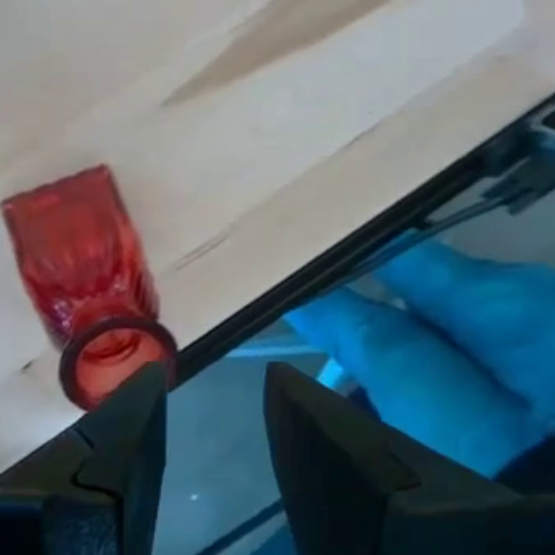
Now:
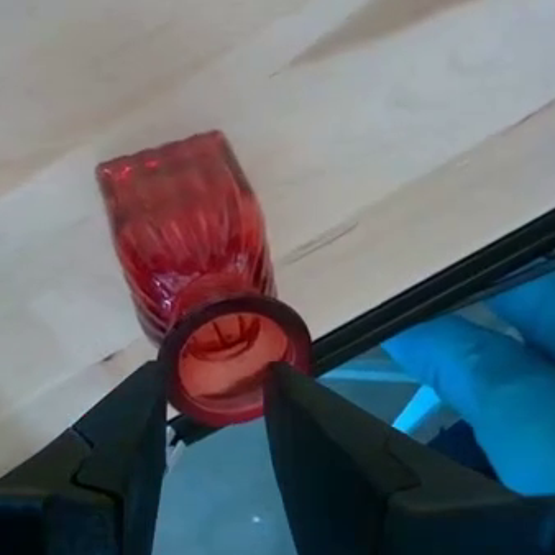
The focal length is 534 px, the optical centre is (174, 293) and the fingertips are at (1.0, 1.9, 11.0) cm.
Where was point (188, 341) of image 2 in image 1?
[82, 354]
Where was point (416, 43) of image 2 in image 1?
[261, 84]
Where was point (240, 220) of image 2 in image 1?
[121, 249]
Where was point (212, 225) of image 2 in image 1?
[99, 254]
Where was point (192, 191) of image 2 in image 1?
[82, 224]
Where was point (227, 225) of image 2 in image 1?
[111, 254]
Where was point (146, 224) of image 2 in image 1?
[44, 255]
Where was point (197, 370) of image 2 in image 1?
[95, 373]
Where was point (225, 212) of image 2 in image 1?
[109, 242]
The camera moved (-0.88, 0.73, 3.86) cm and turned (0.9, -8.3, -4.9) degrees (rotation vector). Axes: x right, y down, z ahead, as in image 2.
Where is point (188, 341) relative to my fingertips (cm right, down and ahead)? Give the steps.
Match in image 1: (82, 354)
Lens distortion: small
Without the rotation = (82, 354) rotated by (-0.9, 8.3, 4.9) degrees = (155, 357)
Parallax in x = 155 - 188 = -33 px
Pixels from centre = 155 - 174 = -19 px
Depth = (focal length * move right - pixels from centre * move ahead) / parallax = (534 * (-0.88) - (-19) * 3.86) / (-33) = (-469.92 - (-73.34)) / (-33) = -396.58 / (-33) = 12.0 cm
Right of the camera = (x - centre x) * depth / focal length = (188 - 174) * 12.0 / 534 = 0.3 cm
Down from the camera = (y - centre y) * depth / focal length = (341 - 293) * 12.0 / 534 = 1.1 cm
Offset = (right, down, depth) - fingertips = (0.3, 1.1, 12.0) - (1.0, 1.9, 11.0) = (-0.7, -0.8, 1.0) cm
Between the fingers? maybe
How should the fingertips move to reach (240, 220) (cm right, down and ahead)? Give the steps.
Match in image 1: (121, 249)
Lens distortion: small
Without the rotation = (121, 249) rotated by (-0.9, 8.3, 4.9) degrees = (202, 257)
Parallax in x = 202 - 240 = -38 px
Pixels from centre = 202 - 174 = 28 px
Depth = (focal length * move right - pixels from centre * move ahead) / parallax = (534 * (-0.88) - 28 * 3.86) / (-38) = (-469.92 - 108.08) / (-38) = -578 / (-38) = 15.2 cm
Right of the camera = (x - centre x) * depth / focal length = (240 - 174) * 15.2 / 534 = 1.9 cm
Down from the camera = (y - centre y) * depth / focal length = (220 - 293) * 15.2 / 534 = -2.1 cm
Offset = (right, down, depth) - fingertips = (1.9, -2.1, 15.2) - (1.0, 1.9, 11.0) = (0.9, -4.0, 4.2) cm
Between the fingers? no
